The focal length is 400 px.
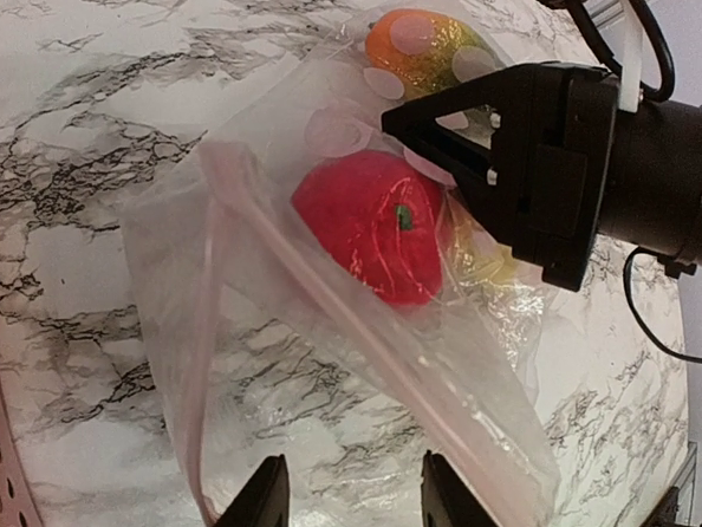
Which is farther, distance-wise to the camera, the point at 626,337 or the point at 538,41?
the point at 538,41

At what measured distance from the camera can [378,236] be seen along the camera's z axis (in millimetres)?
145

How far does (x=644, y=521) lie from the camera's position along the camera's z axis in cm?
33.0

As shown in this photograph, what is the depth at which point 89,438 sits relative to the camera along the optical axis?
136 mm

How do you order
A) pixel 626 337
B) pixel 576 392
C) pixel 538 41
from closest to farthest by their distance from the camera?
pixel 576 392, pixel 626 337, pixel 538 41

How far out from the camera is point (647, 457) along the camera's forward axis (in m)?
0.338

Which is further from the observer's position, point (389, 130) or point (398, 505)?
point (398, 505)

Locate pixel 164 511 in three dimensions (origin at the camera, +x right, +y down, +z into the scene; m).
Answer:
(-0.084, 0.112, 0.143)

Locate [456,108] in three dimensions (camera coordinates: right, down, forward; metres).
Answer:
(0.040, -0.058, 0.139)

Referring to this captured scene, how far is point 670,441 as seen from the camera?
0.378 metres

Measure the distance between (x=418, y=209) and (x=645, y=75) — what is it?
61.0 centimetres

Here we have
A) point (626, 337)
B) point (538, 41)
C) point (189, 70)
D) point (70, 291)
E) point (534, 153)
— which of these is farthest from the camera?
point (538, 41)

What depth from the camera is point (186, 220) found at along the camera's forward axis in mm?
174

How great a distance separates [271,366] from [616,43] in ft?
2.350

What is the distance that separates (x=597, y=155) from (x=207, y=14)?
221mm

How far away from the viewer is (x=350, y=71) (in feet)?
0.769

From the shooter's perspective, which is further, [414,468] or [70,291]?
[414,468]

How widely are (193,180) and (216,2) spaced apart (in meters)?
0.122

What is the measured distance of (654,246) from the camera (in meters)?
0.112

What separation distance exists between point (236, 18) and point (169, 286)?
16.5cm

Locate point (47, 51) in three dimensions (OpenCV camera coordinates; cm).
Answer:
(-16.3, -11.4, 15.1)

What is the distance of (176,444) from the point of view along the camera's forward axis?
6.03 inches

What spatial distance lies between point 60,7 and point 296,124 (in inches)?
6.45
